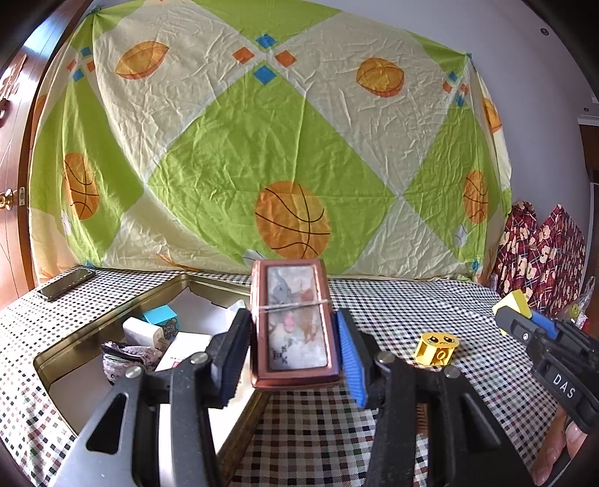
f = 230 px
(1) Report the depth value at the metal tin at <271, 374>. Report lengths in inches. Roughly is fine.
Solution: 4
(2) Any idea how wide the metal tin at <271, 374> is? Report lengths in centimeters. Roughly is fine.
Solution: 4
